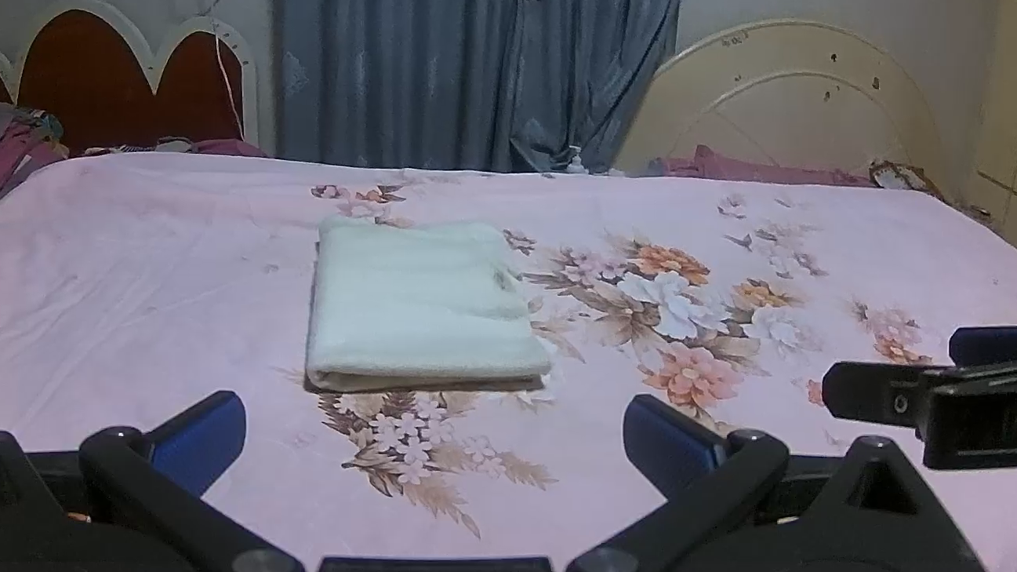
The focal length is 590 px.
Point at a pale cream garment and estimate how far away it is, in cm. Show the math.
Pixel: (420, 304)
Endpoints: (310, 304), (526, 304)
Span in the image = 526 - 310 = 216 px
True span: about 18.0 cm
Depth = focal length * true span / span in the image = 590 * 18.0 / 216 = 49.2 cm
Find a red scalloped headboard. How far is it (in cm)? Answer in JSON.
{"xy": [114, 81], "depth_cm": 177.8}
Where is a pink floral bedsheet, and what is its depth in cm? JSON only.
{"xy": [59, 308], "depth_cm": 46.5}
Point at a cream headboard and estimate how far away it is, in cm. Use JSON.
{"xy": [789, 104], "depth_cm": 183.0}
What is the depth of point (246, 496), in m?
0.313
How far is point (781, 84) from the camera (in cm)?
180.3
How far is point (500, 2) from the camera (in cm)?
169.8
